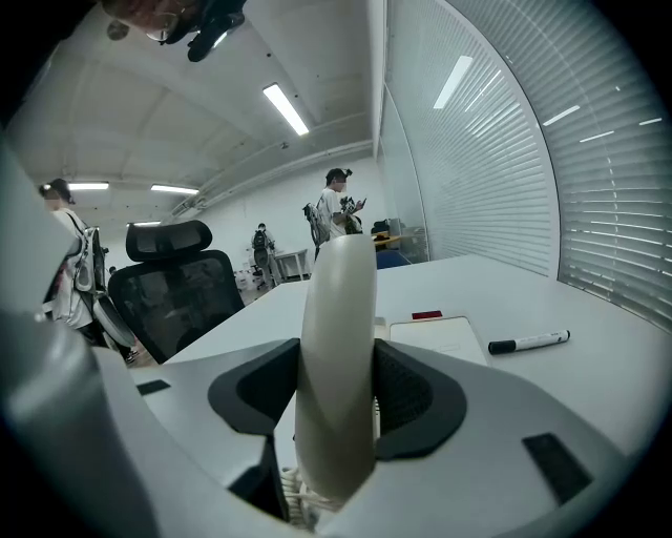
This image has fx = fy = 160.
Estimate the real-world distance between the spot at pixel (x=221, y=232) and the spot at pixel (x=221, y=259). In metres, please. That's roughly 5.274 metres.
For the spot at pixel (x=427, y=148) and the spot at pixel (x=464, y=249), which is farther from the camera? That's the spot at pixel (x=427, y=148).
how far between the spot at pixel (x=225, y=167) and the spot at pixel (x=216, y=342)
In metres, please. Straight line: 5.539 metres.
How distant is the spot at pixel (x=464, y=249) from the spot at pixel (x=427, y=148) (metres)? Somewhere around 0.700 metres.
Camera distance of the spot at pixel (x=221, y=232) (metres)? The spot at pixel (x=221, y=232) sits about 4.612 metres away.
